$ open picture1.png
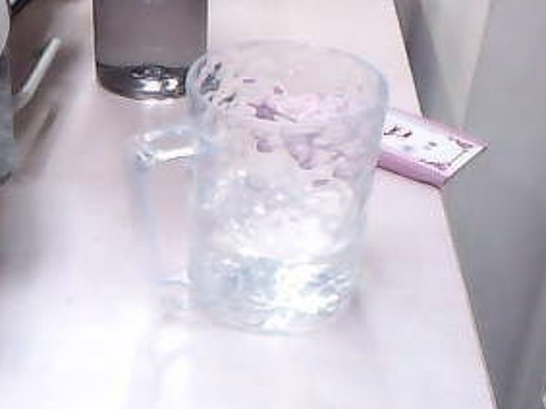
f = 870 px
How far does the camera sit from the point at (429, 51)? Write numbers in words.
Seventy-one centimetres
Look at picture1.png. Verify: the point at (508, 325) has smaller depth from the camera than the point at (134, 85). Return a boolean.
False
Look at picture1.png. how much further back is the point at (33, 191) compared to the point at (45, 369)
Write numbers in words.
Eleven centimetres
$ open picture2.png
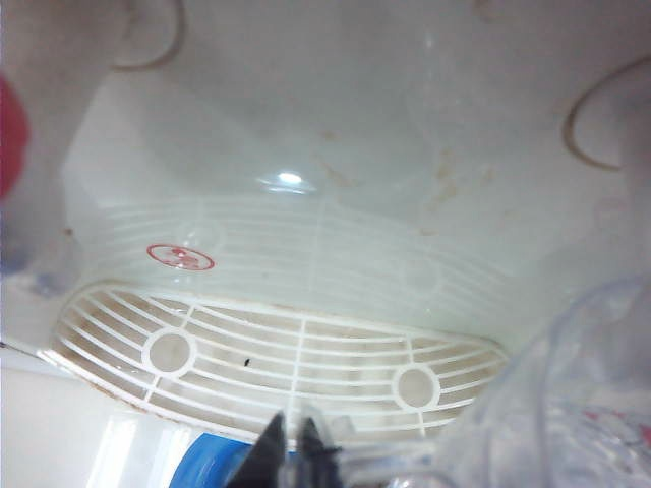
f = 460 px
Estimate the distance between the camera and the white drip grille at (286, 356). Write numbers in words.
Twenty-three centimetres
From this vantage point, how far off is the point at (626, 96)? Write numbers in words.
Eight centimetres
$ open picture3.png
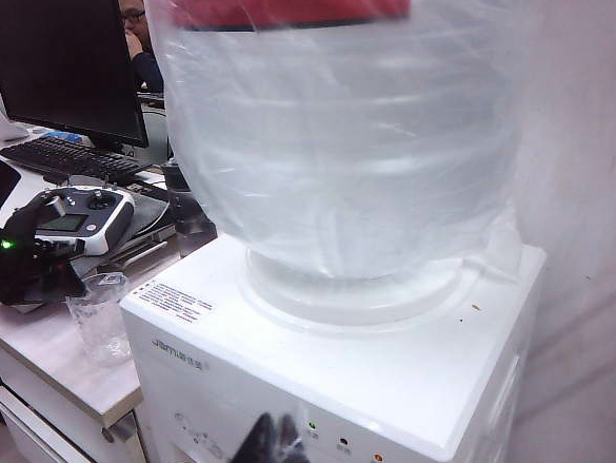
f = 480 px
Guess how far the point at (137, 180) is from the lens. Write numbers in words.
One hundred five centimetres
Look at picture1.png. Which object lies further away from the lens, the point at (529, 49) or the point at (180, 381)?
The point at (529, 49)
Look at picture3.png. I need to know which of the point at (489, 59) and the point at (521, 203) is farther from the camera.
The point at (521, 203)
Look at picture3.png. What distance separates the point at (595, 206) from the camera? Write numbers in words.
Forty-five centimetres
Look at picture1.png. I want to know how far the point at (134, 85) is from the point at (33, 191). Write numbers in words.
Twelve centimetres
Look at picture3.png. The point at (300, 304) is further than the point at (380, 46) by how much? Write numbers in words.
Thirteen centimetres
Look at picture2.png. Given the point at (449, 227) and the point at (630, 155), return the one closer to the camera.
The point at (630, 155)
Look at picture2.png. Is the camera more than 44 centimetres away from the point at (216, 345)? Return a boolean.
False
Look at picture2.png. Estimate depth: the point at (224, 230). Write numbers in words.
Fifteen centimetres
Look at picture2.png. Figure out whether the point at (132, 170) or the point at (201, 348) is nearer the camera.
The point at (132, 170)
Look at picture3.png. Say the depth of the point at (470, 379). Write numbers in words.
Thirty-one centimetres
